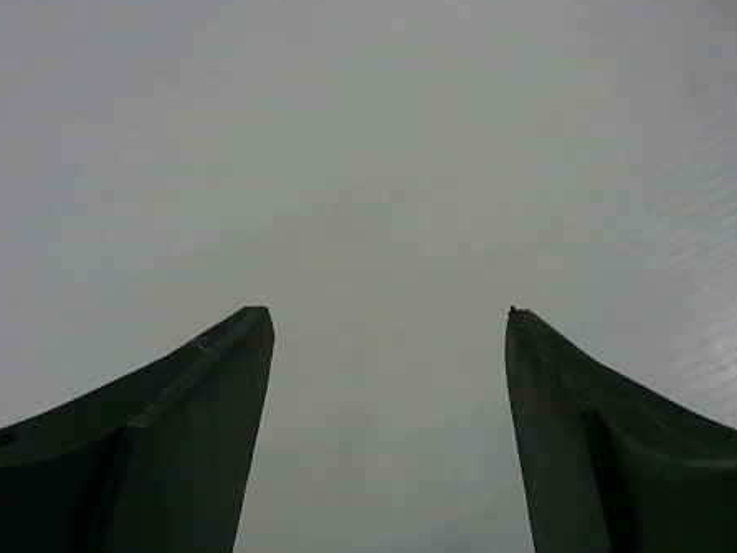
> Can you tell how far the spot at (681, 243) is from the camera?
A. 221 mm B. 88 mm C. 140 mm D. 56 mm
A. 221 mm
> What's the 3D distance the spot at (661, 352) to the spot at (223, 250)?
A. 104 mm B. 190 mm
B. 190 mm
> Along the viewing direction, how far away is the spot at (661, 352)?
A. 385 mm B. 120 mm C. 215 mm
C. 215 mm
